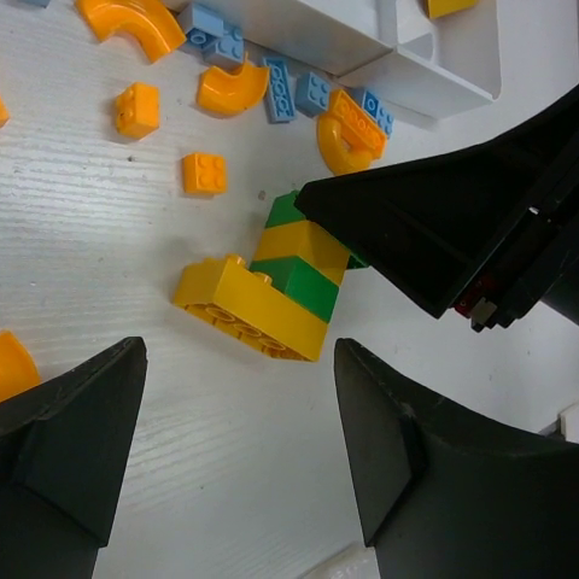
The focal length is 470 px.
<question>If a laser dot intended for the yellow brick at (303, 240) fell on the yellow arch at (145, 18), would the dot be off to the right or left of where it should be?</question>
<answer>Left.</answer>
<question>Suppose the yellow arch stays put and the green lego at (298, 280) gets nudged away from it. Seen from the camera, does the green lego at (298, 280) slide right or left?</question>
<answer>Right.</answer>
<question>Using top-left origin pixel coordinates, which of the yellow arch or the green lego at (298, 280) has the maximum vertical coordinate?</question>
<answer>The green lego.</answer>
